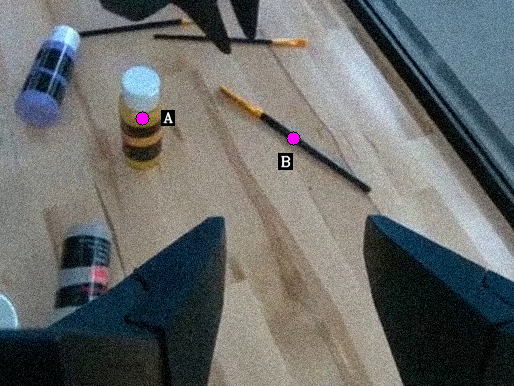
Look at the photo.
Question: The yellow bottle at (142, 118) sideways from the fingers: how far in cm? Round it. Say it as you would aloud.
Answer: Left: ten centimetres.

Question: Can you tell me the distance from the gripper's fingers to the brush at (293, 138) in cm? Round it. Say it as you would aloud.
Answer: Thirty-three centimetres.

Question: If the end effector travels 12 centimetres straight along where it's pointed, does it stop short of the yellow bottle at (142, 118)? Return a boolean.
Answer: True

